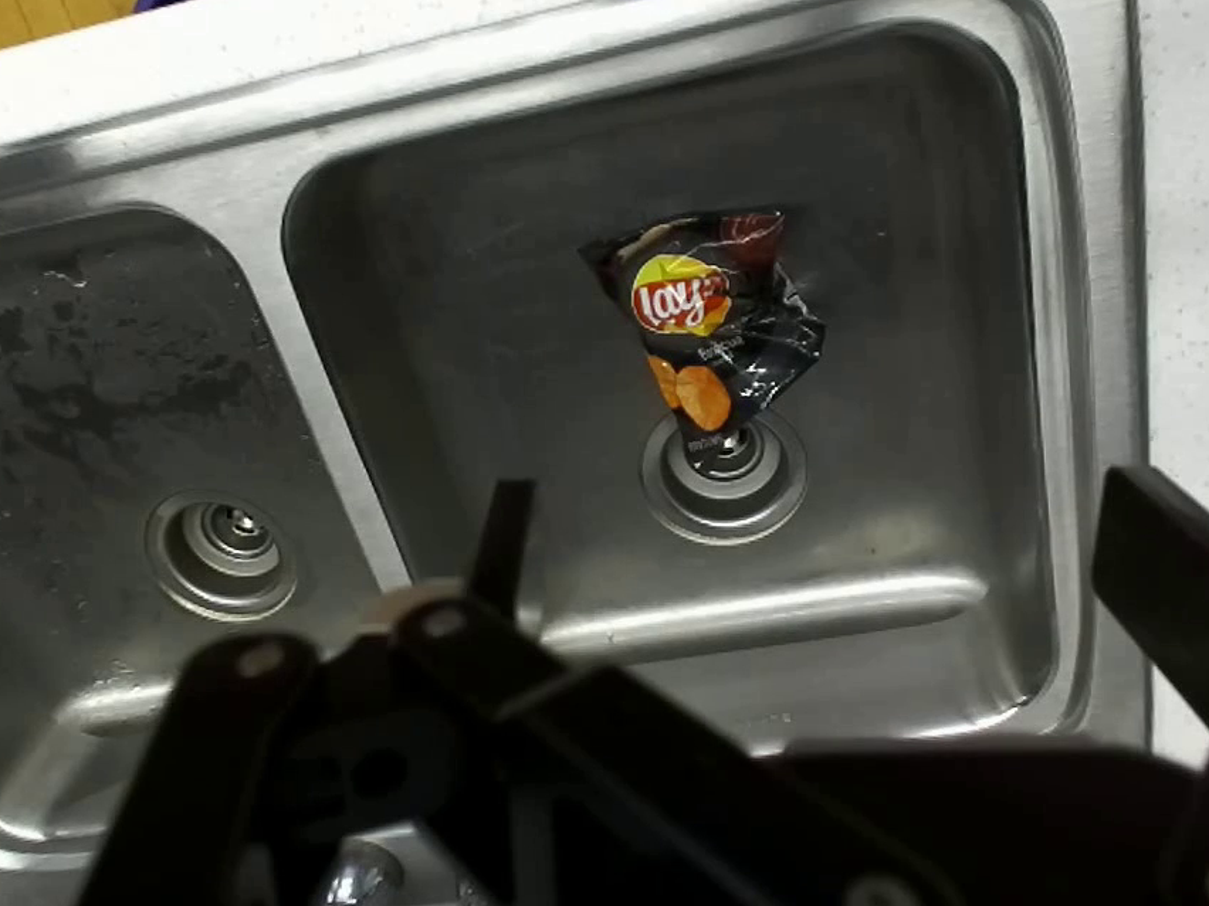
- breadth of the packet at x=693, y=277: 9.5 cm
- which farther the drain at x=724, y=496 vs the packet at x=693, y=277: the drain
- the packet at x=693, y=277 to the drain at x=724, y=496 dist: 19.1 cm
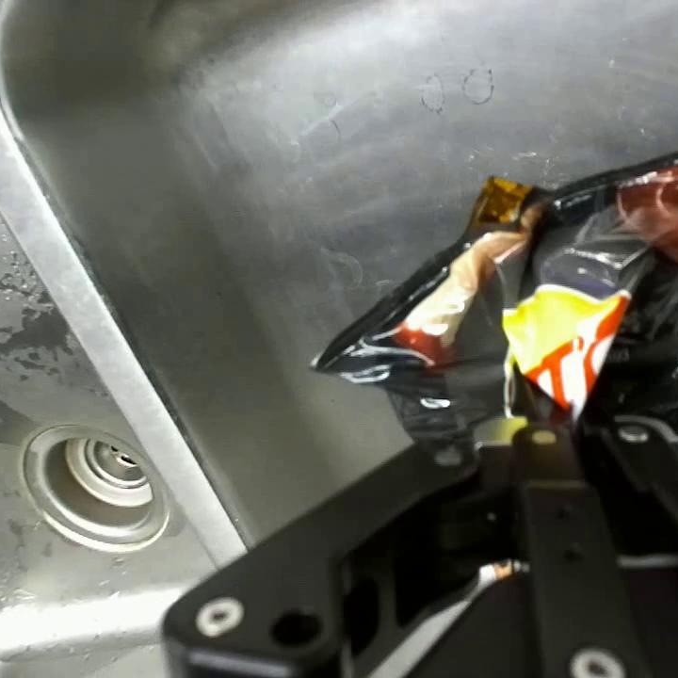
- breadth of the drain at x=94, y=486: 11.7 cm
